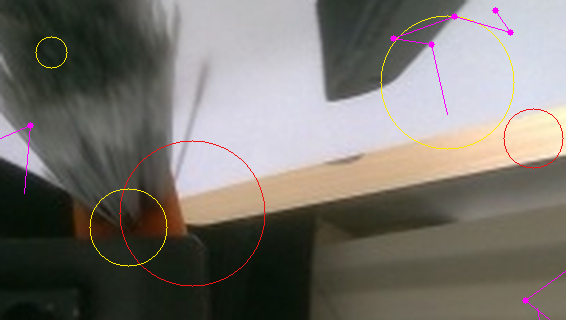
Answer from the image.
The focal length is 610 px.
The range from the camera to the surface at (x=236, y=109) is 42.1 centimeters.
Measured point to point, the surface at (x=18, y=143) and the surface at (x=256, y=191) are 22.2 centimeters apart.
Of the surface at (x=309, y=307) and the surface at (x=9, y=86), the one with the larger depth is the surface at (x=309, y=307).
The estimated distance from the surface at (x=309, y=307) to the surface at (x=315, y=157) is 116.4 centimeters.
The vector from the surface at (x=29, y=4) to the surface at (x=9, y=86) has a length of 1.4 centimeters.
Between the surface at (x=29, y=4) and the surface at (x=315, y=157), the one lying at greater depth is the surface at (x=315, y=157).
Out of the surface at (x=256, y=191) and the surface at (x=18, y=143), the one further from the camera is the surface at (x=256, y=191).
